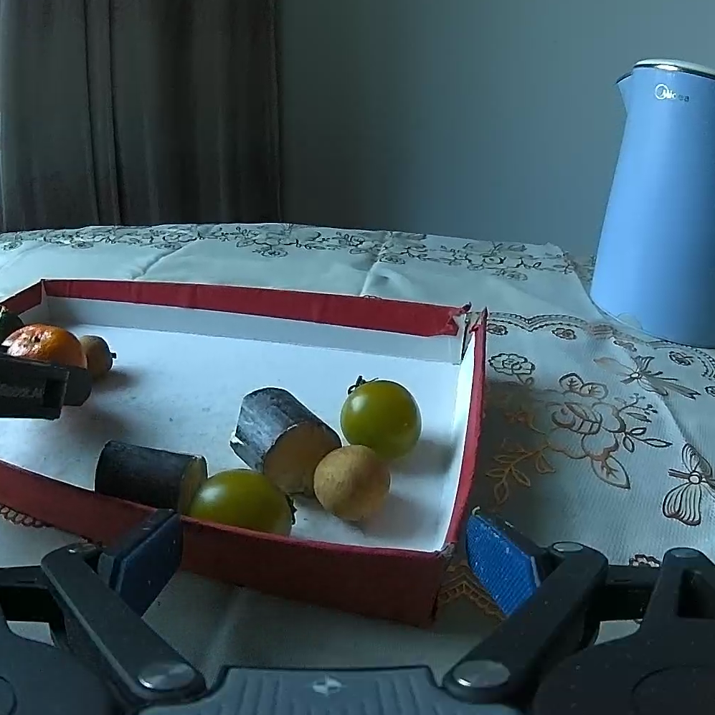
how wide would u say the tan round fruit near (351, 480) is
Maybe 2.8 cm.

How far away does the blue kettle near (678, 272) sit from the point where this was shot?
Depth: 35.6 cm.

